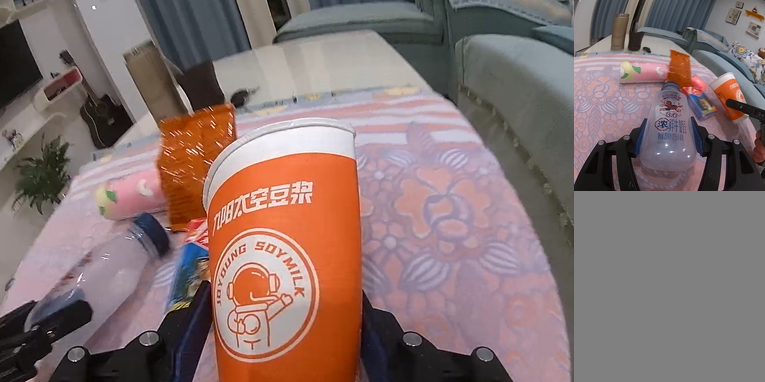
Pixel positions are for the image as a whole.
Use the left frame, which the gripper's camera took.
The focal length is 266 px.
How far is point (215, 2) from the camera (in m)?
1.484
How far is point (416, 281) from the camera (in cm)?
14.4
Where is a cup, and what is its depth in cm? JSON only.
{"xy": [287, 270], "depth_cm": 8.6}
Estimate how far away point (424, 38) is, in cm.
75.8
